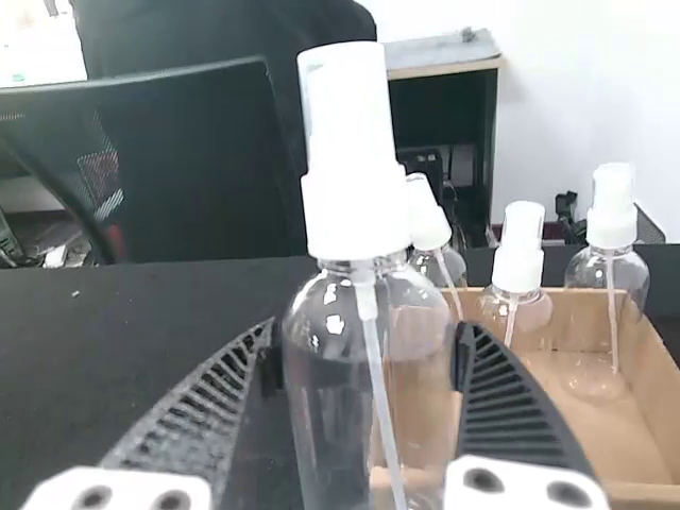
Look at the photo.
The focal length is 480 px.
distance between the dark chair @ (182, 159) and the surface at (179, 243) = 0.157 meters
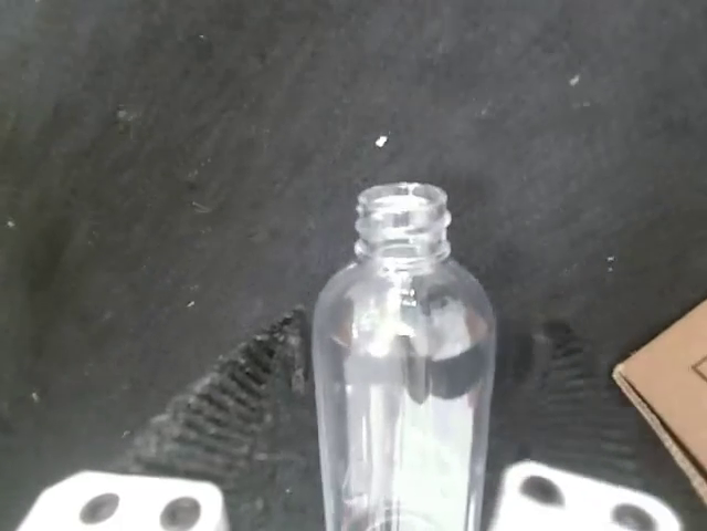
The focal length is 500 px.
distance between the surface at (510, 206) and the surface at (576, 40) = 0.040 meters
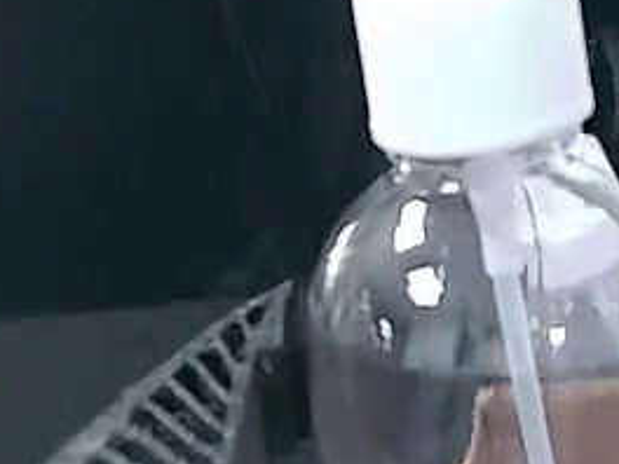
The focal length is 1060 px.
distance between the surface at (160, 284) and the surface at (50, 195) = 0.090 meters
